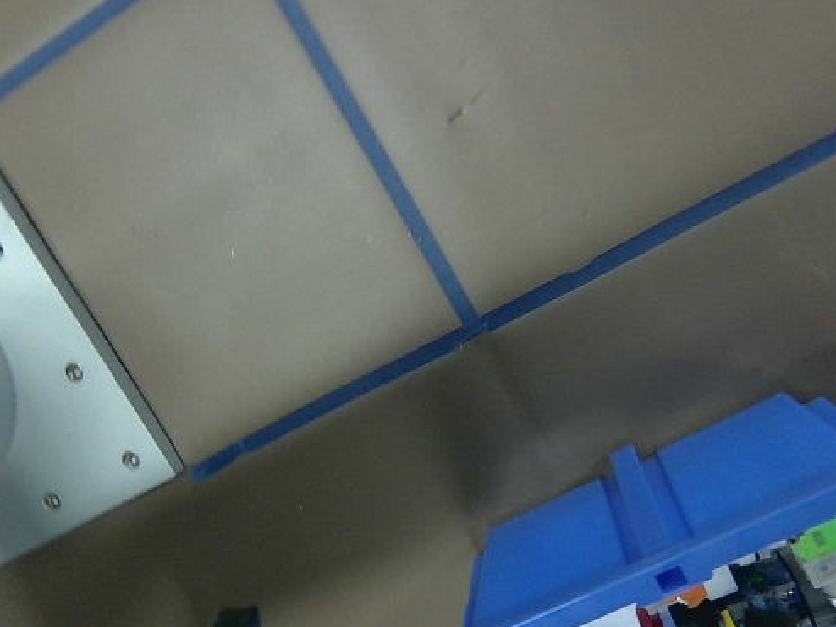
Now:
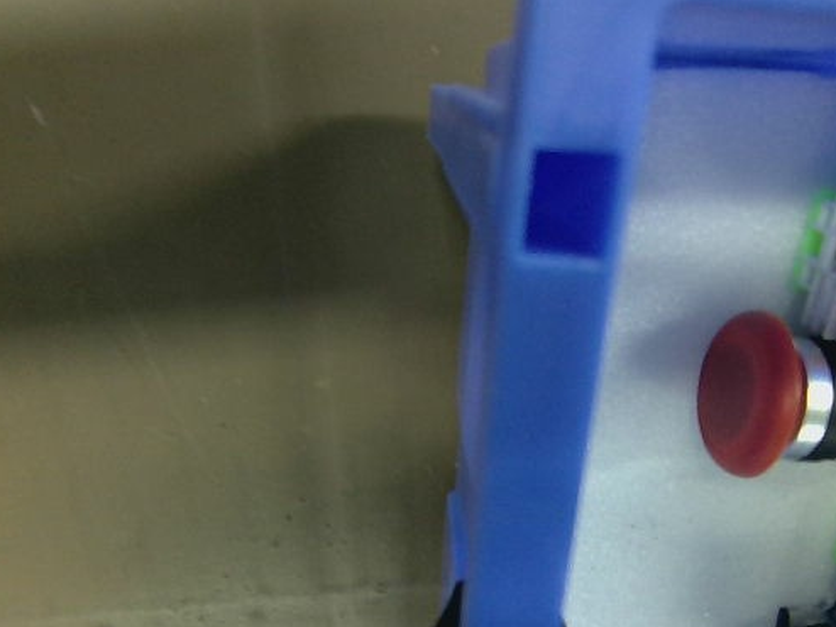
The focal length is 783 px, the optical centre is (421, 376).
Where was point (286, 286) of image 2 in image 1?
out of view
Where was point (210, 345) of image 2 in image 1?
out of view
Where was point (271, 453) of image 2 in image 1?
out of view
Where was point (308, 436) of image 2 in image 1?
out of view
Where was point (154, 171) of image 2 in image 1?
out of view
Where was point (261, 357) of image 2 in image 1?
out of view
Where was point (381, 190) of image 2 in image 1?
out of view
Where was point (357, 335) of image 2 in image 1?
out of view
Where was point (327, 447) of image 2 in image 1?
out of view
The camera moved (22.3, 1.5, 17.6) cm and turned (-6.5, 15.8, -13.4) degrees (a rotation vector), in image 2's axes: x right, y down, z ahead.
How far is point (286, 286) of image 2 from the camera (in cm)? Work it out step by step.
Same point in image 1: out of view, so can't triangulate
Depth by eye ~ 26.5 cm
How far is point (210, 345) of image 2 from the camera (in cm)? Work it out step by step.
Same point in image 1: out of view, so can't triangulate
Depth by eye ~ 27.0 cm
